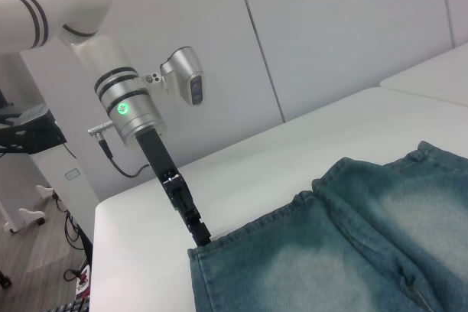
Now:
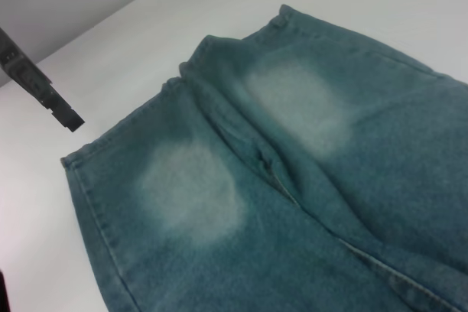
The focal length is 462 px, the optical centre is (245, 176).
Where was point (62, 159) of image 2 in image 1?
[189, 250]
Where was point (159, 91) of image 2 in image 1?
[290, 201]
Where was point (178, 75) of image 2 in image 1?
[310, 189]
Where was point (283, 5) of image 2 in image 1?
[422, 142]
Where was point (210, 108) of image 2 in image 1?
[343, 221]
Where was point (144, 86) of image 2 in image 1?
[275, 196]
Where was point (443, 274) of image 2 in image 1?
out of view
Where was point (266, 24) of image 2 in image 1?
[403, 156]
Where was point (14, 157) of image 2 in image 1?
[143, 243]
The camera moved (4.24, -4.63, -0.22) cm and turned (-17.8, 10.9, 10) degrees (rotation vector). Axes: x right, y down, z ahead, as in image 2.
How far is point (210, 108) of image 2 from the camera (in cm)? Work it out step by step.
In image 1: (343, 221)
Lens distortion: small
Corrected for the turn = (343, 221) rotated by (17.8, -10.9, -10) degrees = (248, 67)
Parallax in y = 67 − 108 = -41 px
Pixels from centre = 67 − 176 = -109 px
Depth = (focal length × move down − pixels from centre × move ahead) / parallax = (462 × (-4.63) − (-109) × (-0.22)) / (-41) = (-2139.06 − 23.98) / (-41) = -2163.04 / (-41) = 52.8 cm
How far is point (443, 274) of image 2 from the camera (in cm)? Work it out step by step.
In image 1: out of view, so can't triangulate
Estimated depth ≈ 30.1 cm
